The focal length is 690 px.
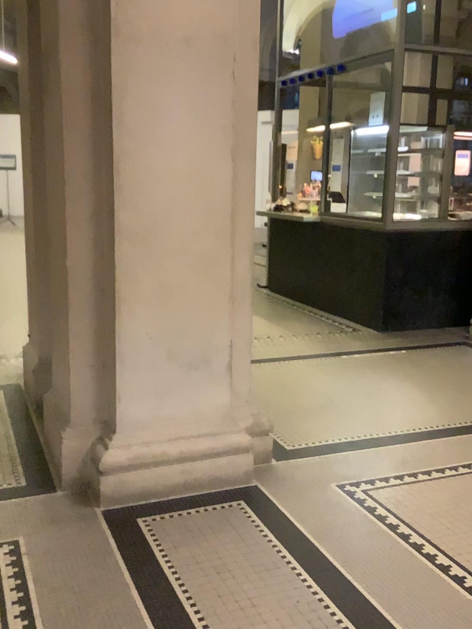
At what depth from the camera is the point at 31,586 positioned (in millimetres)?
2348

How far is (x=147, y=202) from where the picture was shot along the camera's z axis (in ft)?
9.38

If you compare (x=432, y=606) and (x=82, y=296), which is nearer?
(x=432, y=606)

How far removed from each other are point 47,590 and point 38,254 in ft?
6.61

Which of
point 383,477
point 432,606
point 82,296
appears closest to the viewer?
point 432,606

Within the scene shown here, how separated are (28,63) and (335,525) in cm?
293

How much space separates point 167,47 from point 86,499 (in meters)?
1.93

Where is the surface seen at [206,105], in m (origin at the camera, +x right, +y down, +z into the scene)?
(-0.13, -0.89, 2.89)

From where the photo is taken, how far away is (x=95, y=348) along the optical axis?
3.07 meters

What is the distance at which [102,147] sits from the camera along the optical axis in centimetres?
283

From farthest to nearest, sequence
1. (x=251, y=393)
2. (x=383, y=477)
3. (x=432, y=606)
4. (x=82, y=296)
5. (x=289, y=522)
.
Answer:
(x=251, y=393)
(x=383, y=477)
(x=82, y=296)
(x=289, y=522)
(x=432, y=606)

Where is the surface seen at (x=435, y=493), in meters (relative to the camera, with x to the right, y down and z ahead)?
(0.89, 0.80, 3.09)

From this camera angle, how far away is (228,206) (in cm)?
310

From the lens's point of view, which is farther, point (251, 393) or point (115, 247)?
point (251, 393)

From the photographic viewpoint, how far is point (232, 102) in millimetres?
2997

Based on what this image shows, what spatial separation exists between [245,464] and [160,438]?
1.39 ft

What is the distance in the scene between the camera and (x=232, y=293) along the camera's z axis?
10.6 ft

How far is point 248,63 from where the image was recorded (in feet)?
9.99

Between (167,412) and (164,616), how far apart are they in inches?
39.4

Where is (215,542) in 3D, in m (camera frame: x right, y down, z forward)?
(-0.08, 0.87, 2.67)

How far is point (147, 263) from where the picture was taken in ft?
9.55

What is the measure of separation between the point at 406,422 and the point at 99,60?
2.57 meters
